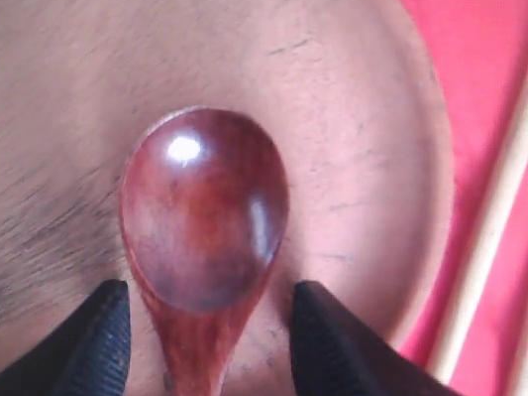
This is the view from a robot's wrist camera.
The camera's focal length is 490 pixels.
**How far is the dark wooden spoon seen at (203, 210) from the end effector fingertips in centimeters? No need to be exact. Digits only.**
3

